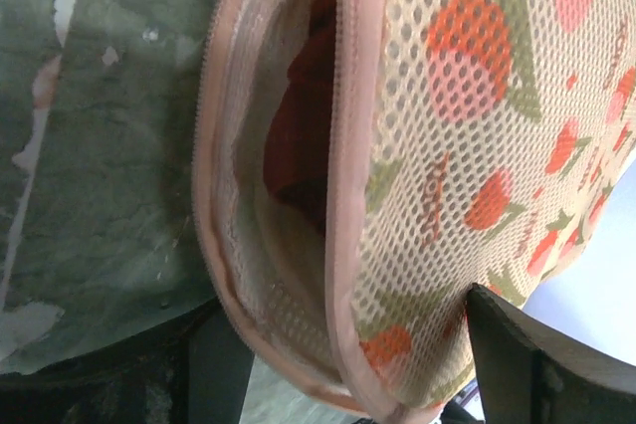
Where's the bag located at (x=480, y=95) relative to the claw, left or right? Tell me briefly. It's right for the bag.
